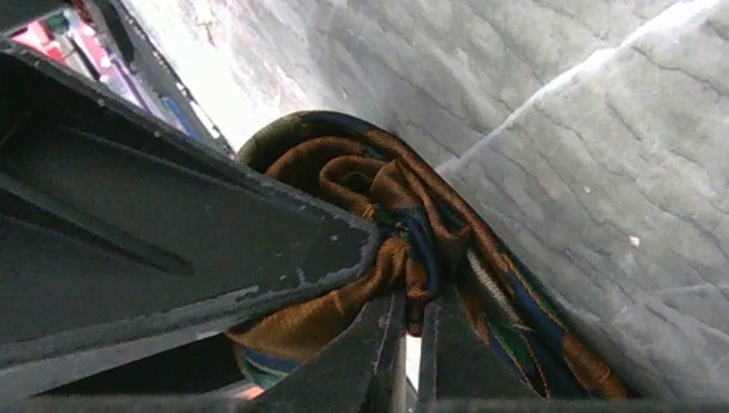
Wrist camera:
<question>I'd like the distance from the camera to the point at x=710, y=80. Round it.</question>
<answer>roughly 6 centimetres</answer>
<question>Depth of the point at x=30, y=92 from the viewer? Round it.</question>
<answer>roughly 13 centimetres</answer>
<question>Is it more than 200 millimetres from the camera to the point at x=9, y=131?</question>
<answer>no</answer>
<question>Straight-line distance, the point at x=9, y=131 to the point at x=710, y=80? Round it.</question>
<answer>roughly 13 centimetres</answer>
